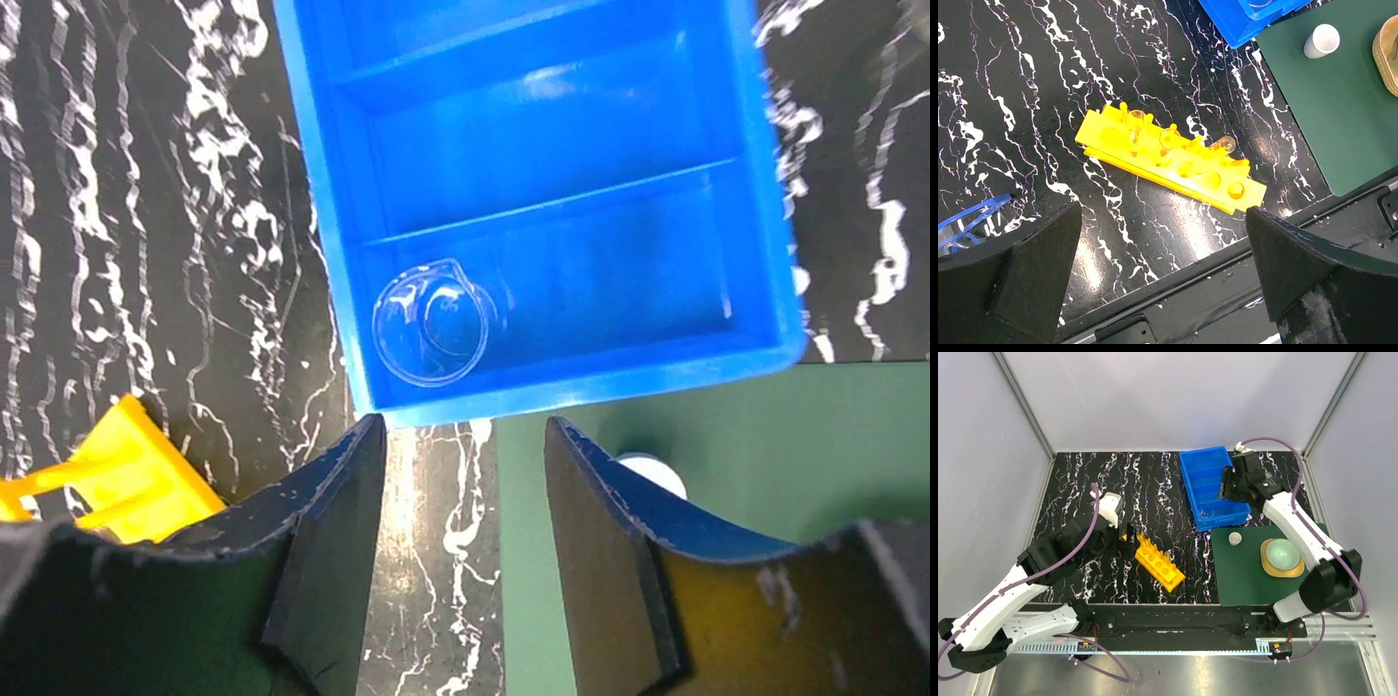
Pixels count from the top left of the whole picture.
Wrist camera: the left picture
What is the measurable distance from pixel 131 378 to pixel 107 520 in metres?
0.102

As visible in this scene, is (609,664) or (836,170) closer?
(609,664)

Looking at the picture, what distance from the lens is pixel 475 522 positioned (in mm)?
357

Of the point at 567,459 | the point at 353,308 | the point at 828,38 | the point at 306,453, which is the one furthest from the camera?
the point at 306,453

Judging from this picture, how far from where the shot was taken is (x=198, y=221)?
1.236 feet

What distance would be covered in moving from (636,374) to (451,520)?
0.567ft

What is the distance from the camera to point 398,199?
1.114 ft

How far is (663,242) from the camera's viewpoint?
0.311 metres

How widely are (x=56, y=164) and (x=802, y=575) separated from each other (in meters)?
0.498

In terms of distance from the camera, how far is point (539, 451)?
1.122 ft

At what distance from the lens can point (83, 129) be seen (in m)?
0.388

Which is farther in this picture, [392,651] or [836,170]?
[392,651]

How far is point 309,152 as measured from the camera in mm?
263

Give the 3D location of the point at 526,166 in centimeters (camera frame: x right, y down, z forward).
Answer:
(3.2, -10.6, 32.2)

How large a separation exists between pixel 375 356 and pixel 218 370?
165mm

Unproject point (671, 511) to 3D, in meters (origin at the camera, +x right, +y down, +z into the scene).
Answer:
(0.030, 0.024, 0.085)

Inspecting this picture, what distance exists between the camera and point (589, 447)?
0.119 meters

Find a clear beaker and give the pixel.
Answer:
(429, 322)
